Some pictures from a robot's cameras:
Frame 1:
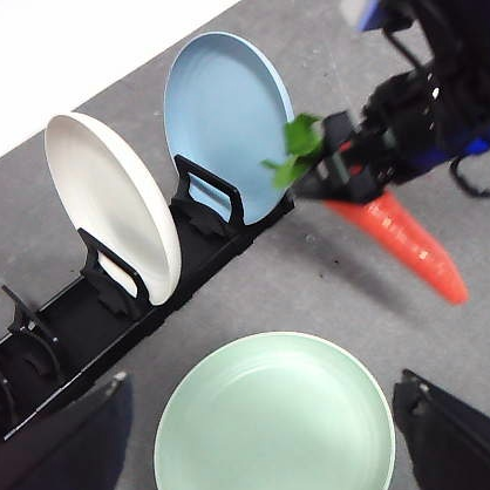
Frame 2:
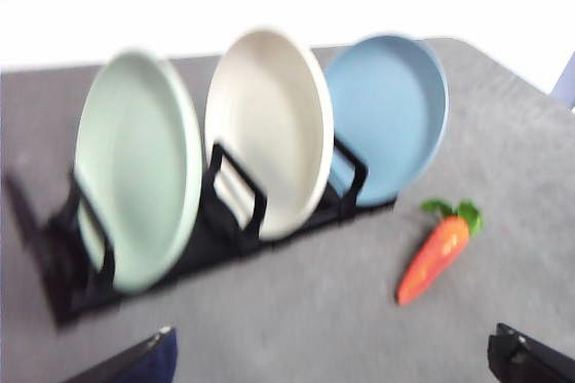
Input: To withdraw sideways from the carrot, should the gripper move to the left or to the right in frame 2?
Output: left
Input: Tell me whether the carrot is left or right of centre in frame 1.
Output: right
